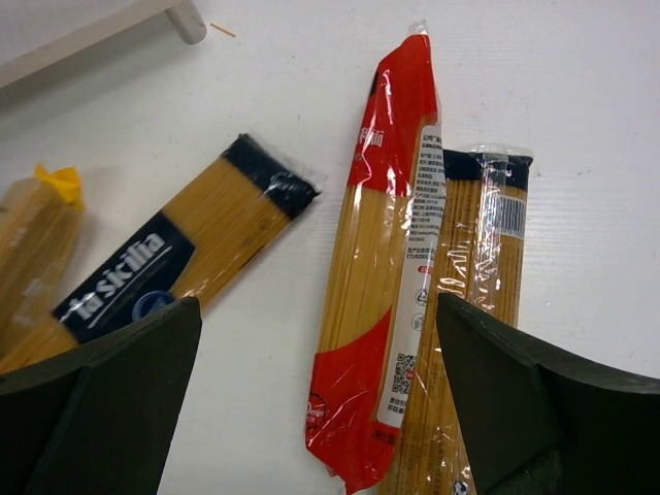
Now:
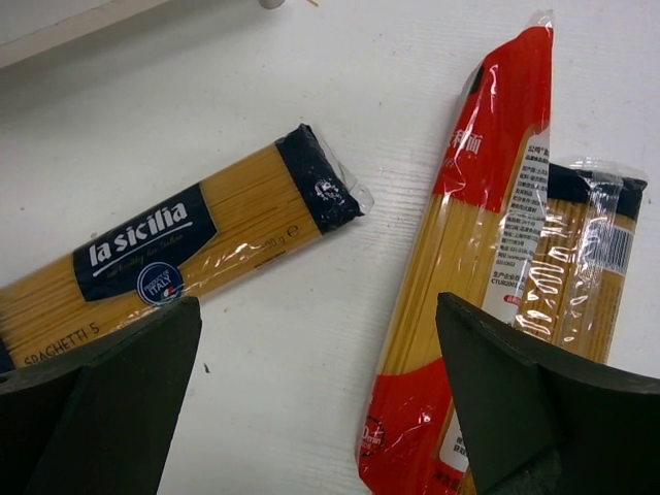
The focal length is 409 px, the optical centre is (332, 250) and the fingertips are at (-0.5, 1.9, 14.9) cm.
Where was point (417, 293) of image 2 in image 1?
[342, 275]
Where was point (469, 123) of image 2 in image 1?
[372, 121]
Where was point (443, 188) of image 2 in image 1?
[356, 179]
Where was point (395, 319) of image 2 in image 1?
[326, 302]
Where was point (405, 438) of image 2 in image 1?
[345, 408]
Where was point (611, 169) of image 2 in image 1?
[500, 150]
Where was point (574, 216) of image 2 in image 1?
[472, 192]
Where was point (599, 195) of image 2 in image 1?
[490, 171]
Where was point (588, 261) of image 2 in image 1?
[488, 229]
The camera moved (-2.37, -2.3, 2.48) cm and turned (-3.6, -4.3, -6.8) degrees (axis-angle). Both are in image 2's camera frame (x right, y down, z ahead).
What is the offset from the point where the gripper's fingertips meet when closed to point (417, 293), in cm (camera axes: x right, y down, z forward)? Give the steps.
In image 1: (342, 275)
Lens distortion: small
Without the rotation = (342, 275) rotated by (3.6, 4.3, 6.8) degrees = (371, 252)
Disparity in x = 371 − 417 = -46 px
Pixels from centre = 371 − 332 = 39 px
Depth = (focal length × move right − pixels from centre × move ahead) / disparity = (409 × (-2.37) − 39 × 2.48) / (-46) = (-969.33 − 96.72) / (-46) = -1066.05 / (-46) = 23.2 cm
Right of the camera = (x − centre x) × depth / focal length = (417 − 332) × 23.2 / 409 = 4.8 cm
Down from the camera = (y − centre y) × depth / focal length = (293 − 250) × 23.2 / 409 = 2.4 cm
Offset = (right, down, depth) − fingertips = (4.8, 2.4, 23.2) − (-0.5, 1.9, 14.9) = (5.3, 0.5, 8.3) cm
Between the fingers? no
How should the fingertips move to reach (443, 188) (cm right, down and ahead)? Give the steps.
In image 1: (356, 179)
Lens distortion: small
Without the rotation = (356, 179) rotated by (3.6, 4.3, 6.8) degrees = (397, 157)
Disparity in x = 397 − 443 = -46 px
Pixels from centre = 397 − 332 = 65 px
Depth = (focal length × move right − pixels from centre × move ahead) / disparity = (409 × (-2.37) − 65 × 2.48) / (-46) = (-969.33 − 161.2) / (-46) = -1130.53 / (-46) = 24.6 cm
Right of the camera = (x − centre x) × depth / focal length = (443 − 332) × 24.6 / 409 = 6.7 cm
Down from the camera = (y − centre y) × depth / focal length = (188 − 250) × 24.6 / 409 = -3.7 cm
Offset = (right, down, depth) − fingertips = (6.7, -3.7, 24.6) − (-0.5, 1.9, 14.9) = (7.2, -5.6, 9.7) cm
Between the fingers? no
